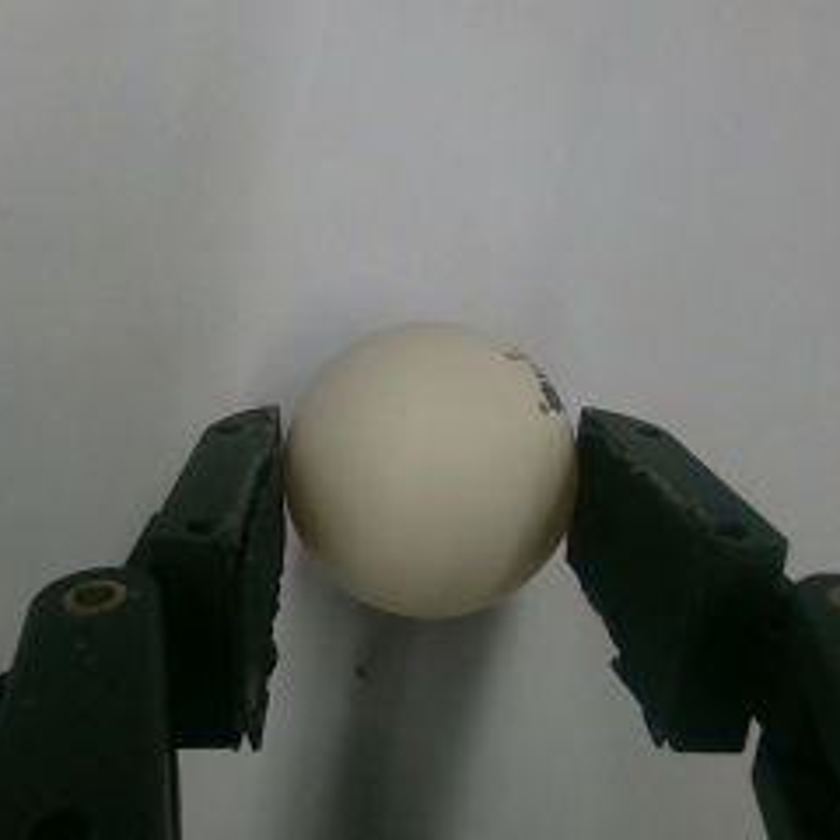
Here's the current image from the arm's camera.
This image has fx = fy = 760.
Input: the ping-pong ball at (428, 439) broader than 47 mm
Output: no
